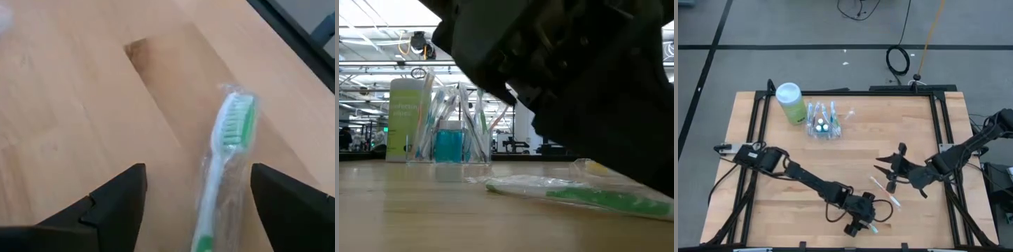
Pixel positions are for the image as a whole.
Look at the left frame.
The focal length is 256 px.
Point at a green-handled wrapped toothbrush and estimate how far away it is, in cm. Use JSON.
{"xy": [222, 168], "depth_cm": 10.6}
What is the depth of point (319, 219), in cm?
6.3
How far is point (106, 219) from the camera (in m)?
0.064
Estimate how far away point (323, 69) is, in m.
0.136
